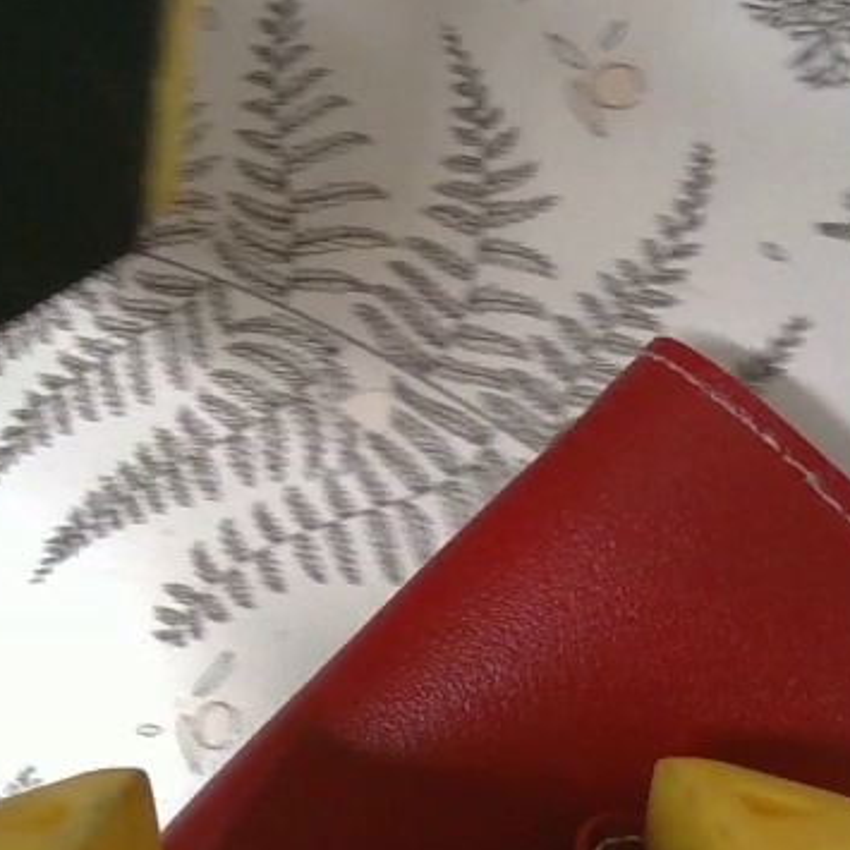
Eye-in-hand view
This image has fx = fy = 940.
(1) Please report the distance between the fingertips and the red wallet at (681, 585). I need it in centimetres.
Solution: Estimated at 3.8 cm.
